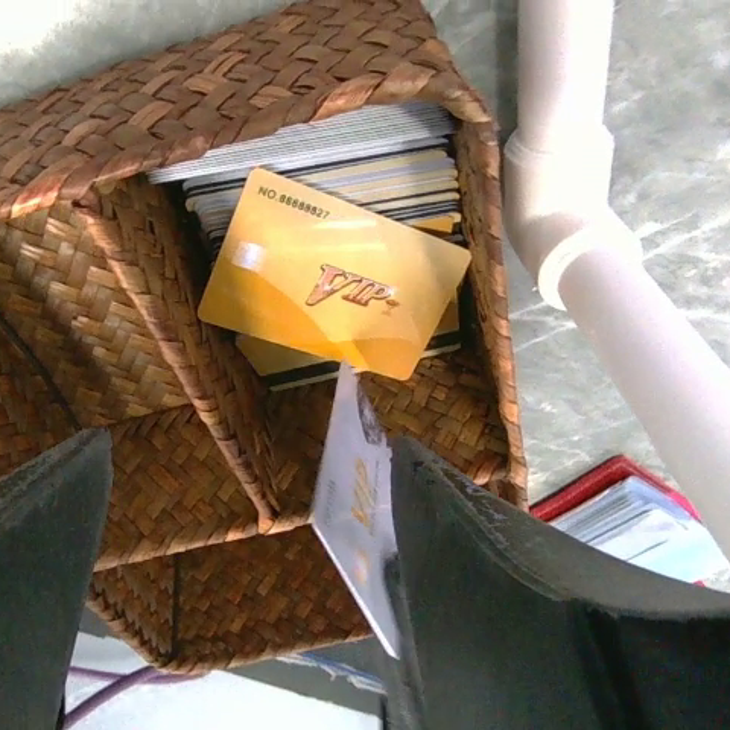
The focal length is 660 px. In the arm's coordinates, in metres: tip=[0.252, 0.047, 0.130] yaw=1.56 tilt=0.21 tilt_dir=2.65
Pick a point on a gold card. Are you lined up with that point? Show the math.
Gold card: pixel (333, 282)
Going straight down, the gripper lands at: (234, 251)
Error right in the image ~ 0.033 m
Error up in the image ~ -0.014 m
Image right, in the arm's axes = (cos(yaw), sin(yaw)) = (cos(1.56), sin(1.56)) = (0.011, 1.000)
Image up, in the arm's axes = (-sin(yaw), cos(yaw)) = (-1.000, 0.011)
Move = error right * image right + error up * image up = 0.033 * (0.011, 1.000) + (-0.014) * (-1.000, 0.011) = (0.014, 0.033) m
New position = tip + move = (0.252, 0.047) + (0.014, 0.033) = (0.266, 0.080) m
Distance to move = sqrt(0.014**2 + 0.033**2) = 0.036 m
Lined up (within 0.02 m)? 0.036 >= 0.02, so no
